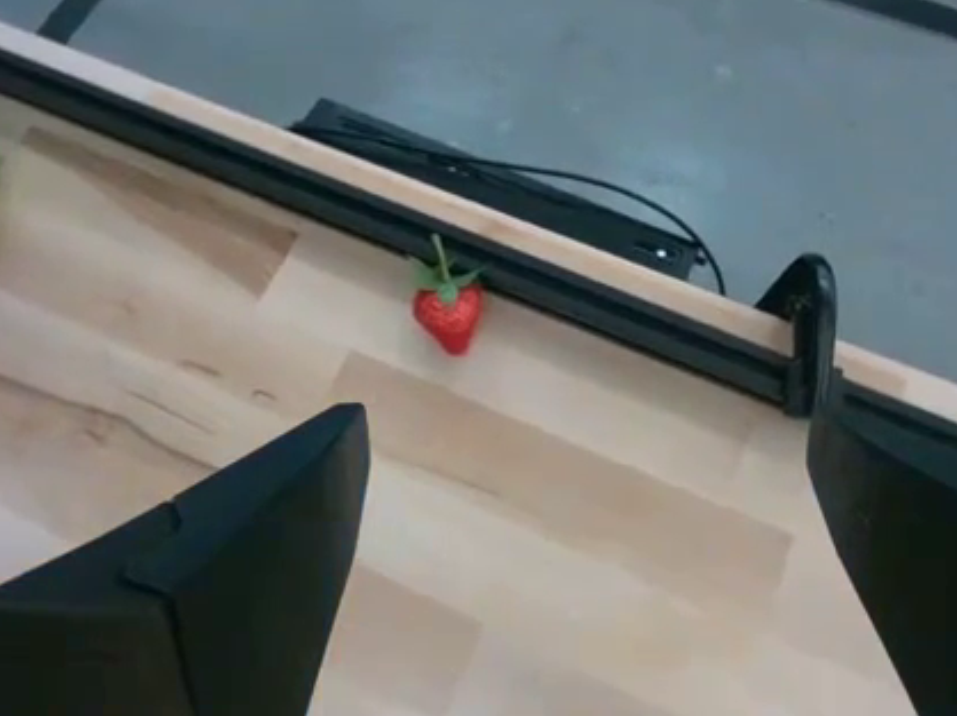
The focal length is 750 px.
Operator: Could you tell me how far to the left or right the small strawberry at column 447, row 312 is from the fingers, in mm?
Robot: left 54 mm
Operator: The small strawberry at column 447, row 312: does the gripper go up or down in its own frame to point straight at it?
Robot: down
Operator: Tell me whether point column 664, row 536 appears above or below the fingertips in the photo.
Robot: below
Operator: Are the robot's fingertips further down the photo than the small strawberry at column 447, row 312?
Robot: yep
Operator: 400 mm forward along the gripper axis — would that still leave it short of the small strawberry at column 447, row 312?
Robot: nope
